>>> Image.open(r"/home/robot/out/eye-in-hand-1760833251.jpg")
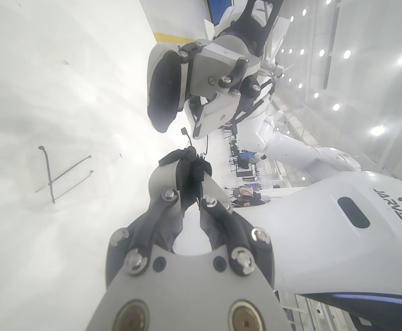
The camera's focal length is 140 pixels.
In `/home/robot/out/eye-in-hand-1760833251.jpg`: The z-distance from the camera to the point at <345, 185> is 330 millimetres.
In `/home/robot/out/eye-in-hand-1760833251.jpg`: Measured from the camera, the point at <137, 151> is 421 millimetres away.
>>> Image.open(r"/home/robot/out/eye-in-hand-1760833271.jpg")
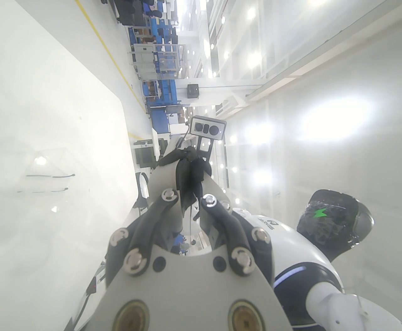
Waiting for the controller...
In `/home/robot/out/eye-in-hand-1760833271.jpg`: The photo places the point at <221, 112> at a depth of 5754 millimetres.
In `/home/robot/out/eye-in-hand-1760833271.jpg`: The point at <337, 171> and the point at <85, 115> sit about 3630 millimetres from each other.
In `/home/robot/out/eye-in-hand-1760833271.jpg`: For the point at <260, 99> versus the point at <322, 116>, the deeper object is the point at <260, 99>.
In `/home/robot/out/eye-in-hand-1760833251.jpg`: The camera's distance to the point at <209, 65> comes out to 130 millimetres.
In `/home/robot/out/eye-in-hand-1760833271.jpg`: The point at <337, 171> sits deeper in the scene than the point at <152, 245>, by 2462 millimetres.
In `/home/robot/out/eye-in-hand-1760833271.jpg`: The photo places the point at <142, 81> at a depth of 5324 millimetres.
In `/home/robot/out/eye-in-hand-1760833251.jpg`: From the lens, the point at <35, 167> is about 219 millimetres away.
